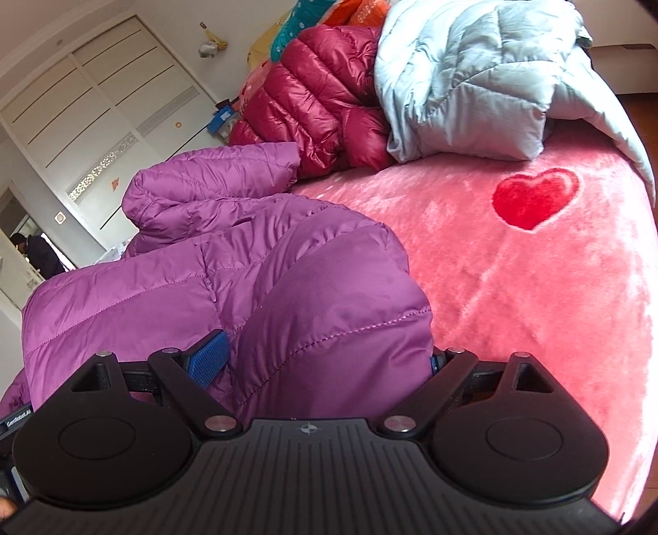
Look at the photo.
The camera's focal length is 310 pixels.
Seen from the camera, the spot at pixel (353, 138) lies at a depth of 1.0 ft.
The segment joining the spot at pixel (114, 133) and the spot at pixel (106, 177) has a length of 1.2 ft.
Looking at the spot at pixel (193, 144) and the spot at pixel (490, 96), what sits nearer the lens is the spot at pixel (490, 96).
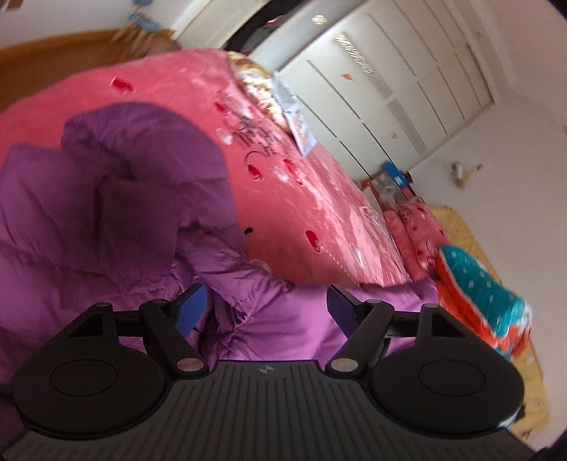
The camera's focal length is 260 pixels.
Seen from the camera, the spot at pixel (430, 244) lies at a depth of 4.4 ft.
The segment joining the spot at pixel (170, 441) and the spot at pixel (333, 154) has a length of 8.2 ft.
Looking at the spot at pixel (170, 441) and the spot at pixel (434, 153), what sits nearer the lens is the spot at pixel (170, 441).
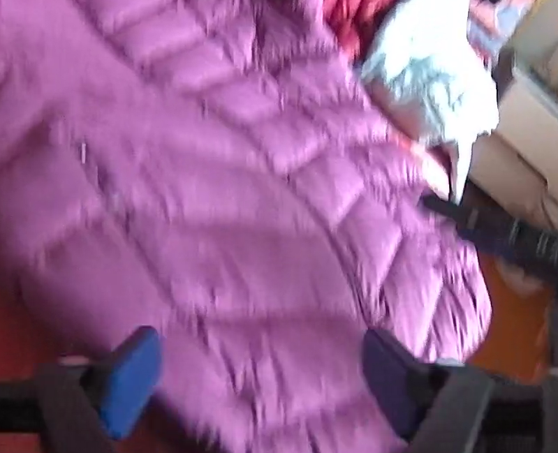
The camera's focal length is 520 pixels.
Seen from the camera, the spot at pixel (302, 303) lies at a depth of 1.1 ft.
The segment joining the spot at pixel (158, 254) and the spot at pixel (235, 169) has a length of 0.4 ft.
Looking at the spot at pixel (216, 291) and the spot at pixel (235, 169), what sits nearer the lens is the spot at pixel (216, 291).
